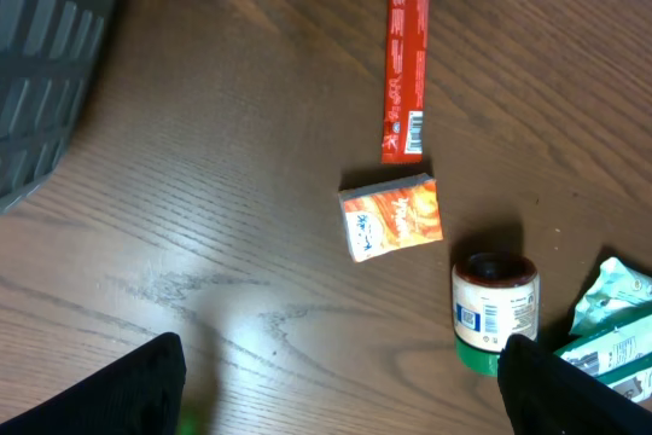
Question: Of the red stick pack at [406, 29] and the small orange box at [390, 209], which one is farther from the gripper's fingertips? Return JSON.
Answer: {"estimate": "red stick pack"}

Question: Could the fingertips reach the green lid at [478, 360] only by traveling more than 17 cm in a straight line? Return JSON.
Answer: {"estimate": true}

